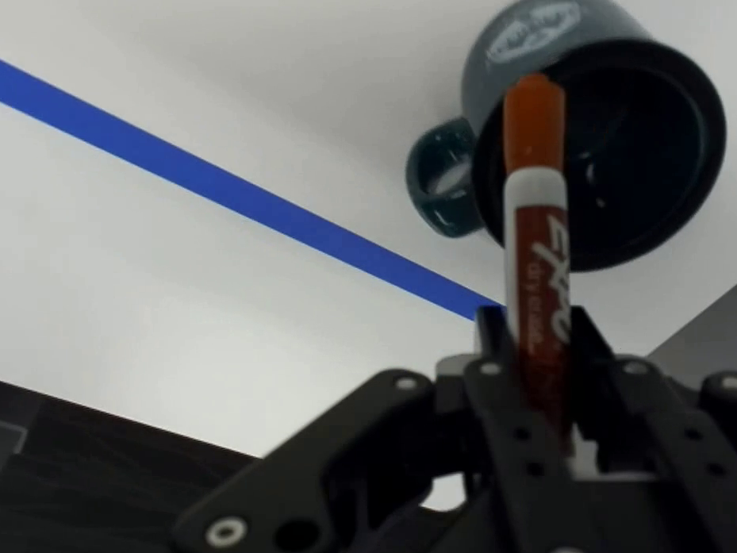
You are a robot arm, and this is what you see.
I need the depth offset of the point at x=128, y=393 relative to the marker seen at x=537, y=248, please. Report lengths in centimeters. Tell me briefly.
It's 33.3 centimeters deeper.

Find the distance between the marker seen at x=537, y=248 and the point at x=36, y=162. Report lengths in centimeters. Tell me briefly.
Just about 30.6 centimeters.

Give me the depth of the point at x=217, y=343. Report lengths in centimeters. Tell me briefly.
Its depth is about 43.8 centimeters.

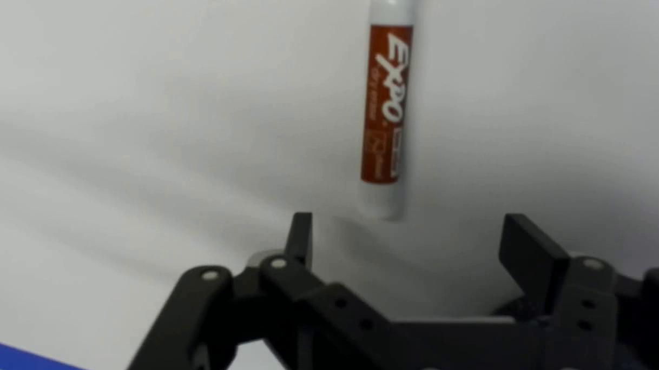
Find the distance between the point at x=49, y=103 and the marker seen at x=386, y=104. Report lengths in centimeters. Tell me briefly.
Just about 14.1 centimeters.

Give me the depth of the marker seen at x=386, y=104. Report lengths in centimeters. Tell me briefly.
Its depth is about 15.5 centimeters.

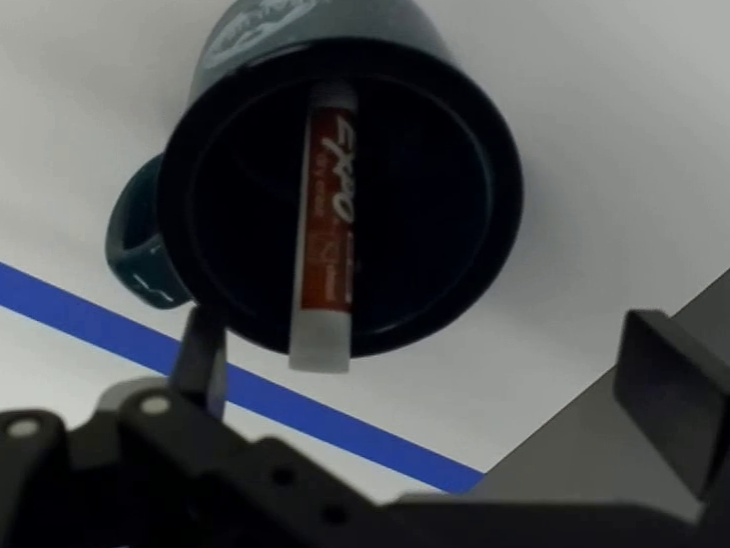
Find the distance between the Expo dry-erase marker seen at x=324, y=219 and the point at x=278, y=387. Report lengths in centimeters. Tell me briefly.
Just about 17.3 centimeters.

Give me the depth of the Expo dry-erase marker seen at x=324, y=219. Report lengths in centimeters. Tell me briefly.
Its depth is about 21.8 centimeters.

